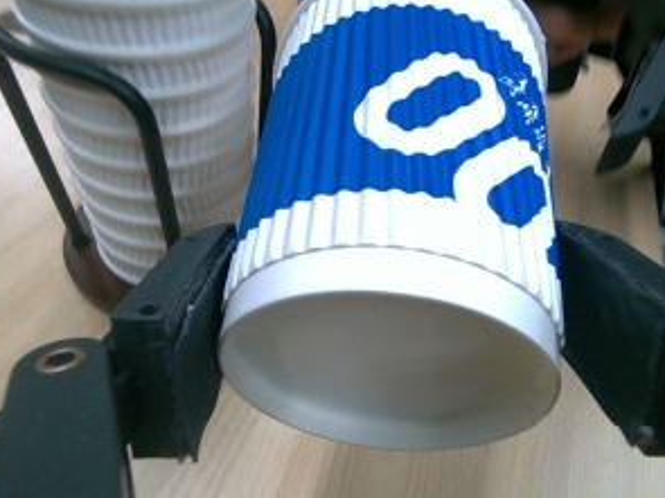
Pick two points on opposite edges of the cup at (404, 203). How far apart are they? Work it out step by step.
True size: about 5.1 cm
Opposite edges: (246, 203), (551, 203)
Size in the image = 551 - 246 = 305 px
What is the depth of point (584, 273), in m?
0.086
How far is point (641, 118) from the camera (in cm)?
14.1
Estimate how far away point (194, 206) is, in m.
0.199
